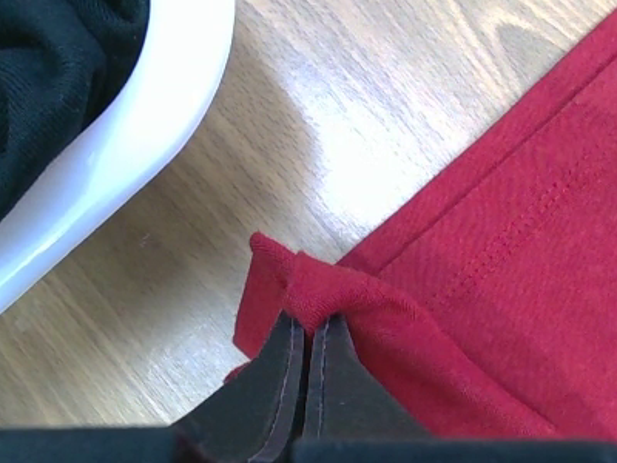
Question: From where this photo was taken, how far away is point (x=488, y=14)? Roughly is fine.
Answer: About 201 mm.

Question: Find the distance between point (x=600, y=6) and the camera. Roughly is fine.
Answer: About 197 mm.

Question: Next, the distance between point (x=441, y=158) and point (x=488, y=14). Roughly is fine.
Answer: About 51 mm.

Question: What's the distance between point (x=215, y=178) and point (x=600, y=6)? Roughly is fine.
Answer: About 141 mm.

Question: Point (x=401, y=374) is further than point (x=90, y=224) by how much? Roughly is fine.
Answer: About 81 mm.

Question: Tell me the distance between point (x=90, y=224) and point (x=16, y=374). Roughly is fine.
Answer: About 134 mm.

